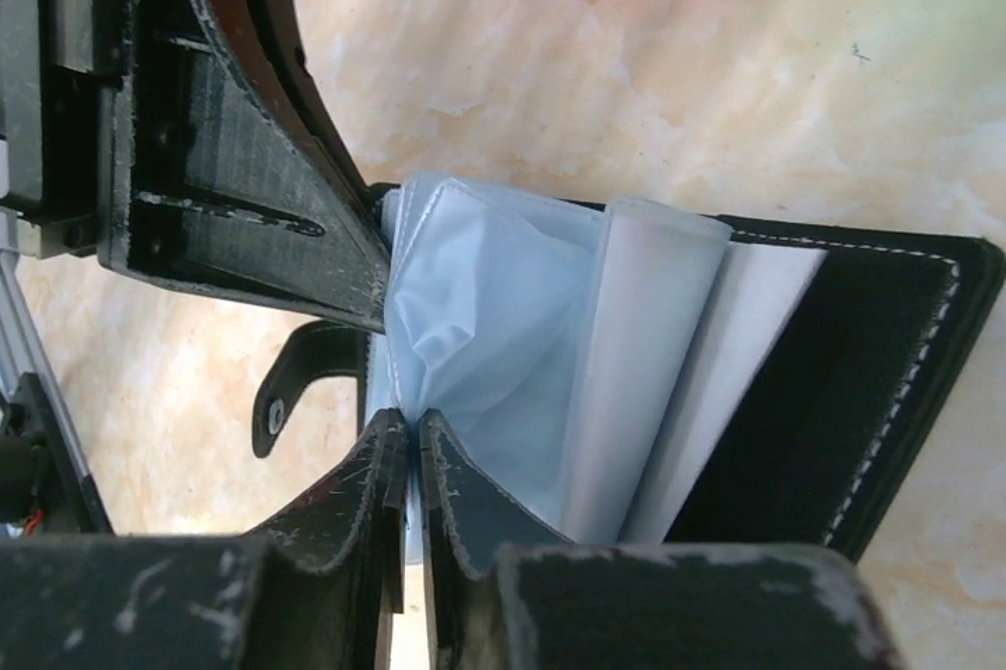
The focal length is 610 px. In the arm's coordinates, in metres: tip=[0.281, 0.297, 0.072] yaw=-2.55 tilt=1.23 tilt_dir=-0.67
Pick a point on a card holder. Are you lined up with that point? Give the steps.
Card holder: at (837, 411)
Spot straight below the gripper: (534, 438)
Offset right in the image ≈ 0.083 m
Offset up in the image ≈ 0.001 m
Image right, in the arm's axes = (cos(yaw), sin(yaw)) = (cos(-2.55), sin(-2.55)) = (-0.830, -0.558)
Image up, in the arm's axes = (-sin(yaw), cos(yaw)) = (0.558, -0.830)
Move = offset right * image right + offset up * image up = 0.083 * (-0.830, -0.558) + 0.001 * (0.558, -0.830) = (-0.068, -0.047) m
Target = tip + move = (0.281, 0.297) + (-0.068, -0.047) = (0.213, 0.250) m
Distance to move = sqrt((-0.068)^2 + (-0.047)^2) = 0.083 m
Lined up (within 0.02 m)? 0.083 >= 0.02, so no
